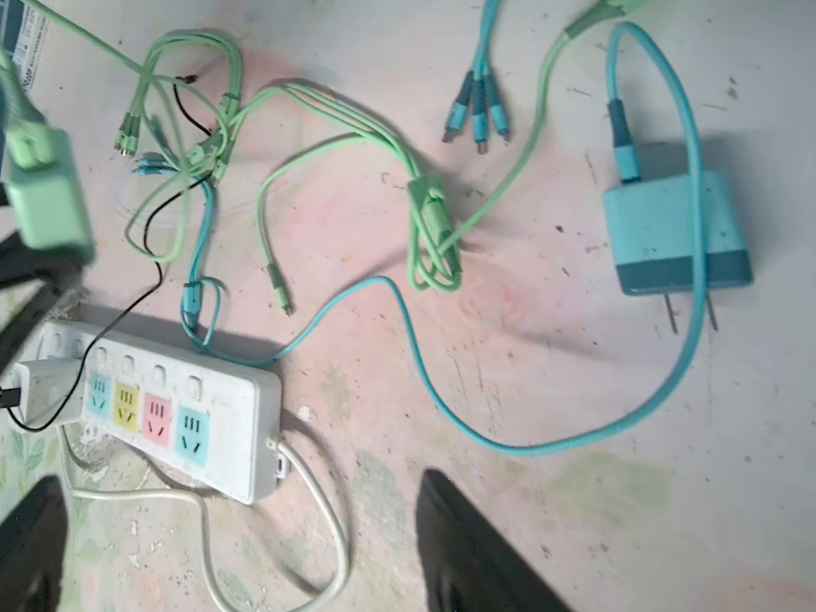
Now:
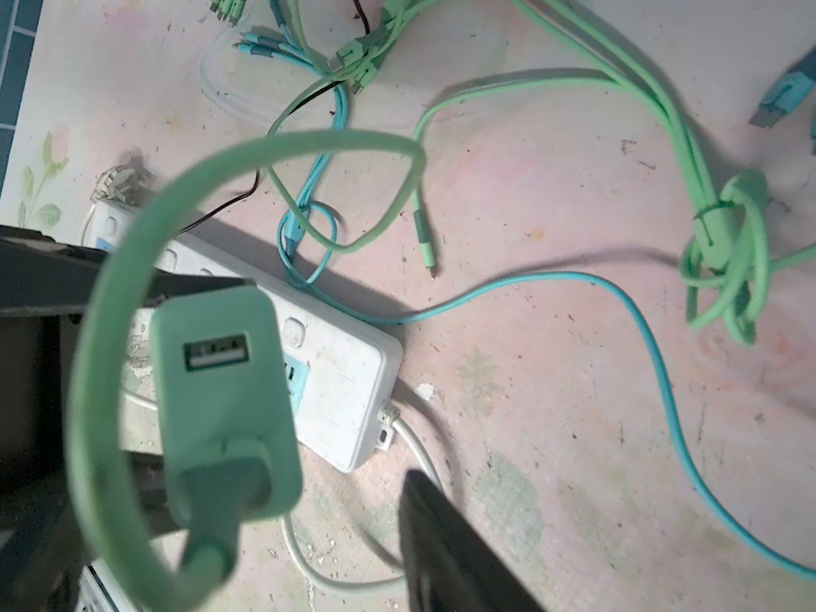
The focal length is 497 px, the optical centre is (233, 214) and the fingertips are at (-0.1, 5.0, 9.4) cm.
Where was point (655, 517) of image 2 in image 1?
[473, 466]
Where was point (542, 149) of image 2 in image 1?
[337, 194]
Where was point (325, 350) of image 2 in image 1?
[217, 396]
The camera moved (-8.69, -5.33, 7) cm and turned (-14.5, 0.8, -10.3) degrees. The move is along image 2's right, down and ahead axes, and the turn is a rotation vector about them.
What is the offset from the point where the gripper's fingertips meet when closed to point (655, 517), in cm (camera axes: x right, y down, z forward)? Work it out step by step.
Same point in image 1: (473, 466)
Lens distortion: small
With the camera's turn undone = (473, 466) rotated by (14.5, -0.8, 10.3) degrees = (409, 356)
Disparity in x = 409 − 655 = -246 px
Pixels from centre = 409 − 233 = 176 px
Depth = (focal length × move right − pixels from centre × move ahead) ÷ disparity = (497 × (-8.69) − 176 × 7) ÷ (-246) = (-4318.93 − 1232) ÷ (-246) = -5550.93 ÷ (-246) = 22.6 cm
Right of the camera ≈ 19.2 cm
Down from the camera ≈ 12.9 cm
Offset = (right, down, depth) − fingertips = (19.2, 12.9, 22.6) − (-0.1, 5.0, 9.4) = (19.3, 7.9, 13.2) cm
Would the fingertips close on that exact spot? no
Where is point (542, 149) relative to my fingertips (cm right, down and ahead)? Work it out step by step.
Same point in image 1: (337, 194)
Lens distortion: small
With the camera's turn undone = (337, 194) rotated by (14.5, -0.8, 10.3) degrees = (347, 84)
Disparity in x = 347 − 542 = -195 px
Pixels from centre = 347 − 233 = 114 px
Depth = (focal length × move right − pixels from centre × move ahead) ÷ disparity = (497 × (-8.69) − 114 × 7) ÷ (-195) = (-4318.93 − 798) ÷ (-195) = -5116.93 ÷ (-195) = 26.2 cm
Right of the camera = (x − centre x) × depth ÷ focal length = (542 − 233) × 26.2 ÷ 497 = 16.3 cm
Down from the camera = (y − centre y) × depth ÷ focal length = (149 − 214) × 26.2 ÷ 497 = -3.4 cm
Offset = (right, down, depth) − fingertips = (16.3, -3.4, 26.2) − (-0.1, 5.0, 9.4) = (16.4, -8.4, 16.8) cm
Would the fingertips close on that exact spot? no
